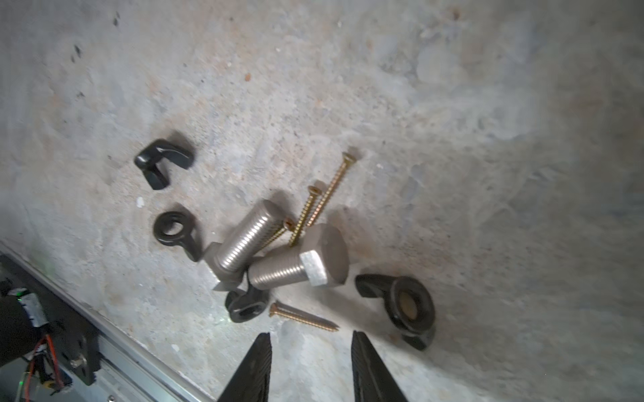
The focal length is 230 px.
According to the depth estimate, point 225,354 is 0.160 m from the camera.
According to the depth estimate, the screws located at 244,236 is 0.111 m from the camera.
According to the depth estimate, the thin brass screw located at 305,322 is 0.123 m from the camera.
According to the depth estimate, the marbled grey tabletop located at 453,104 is 0.080 m from the camera.
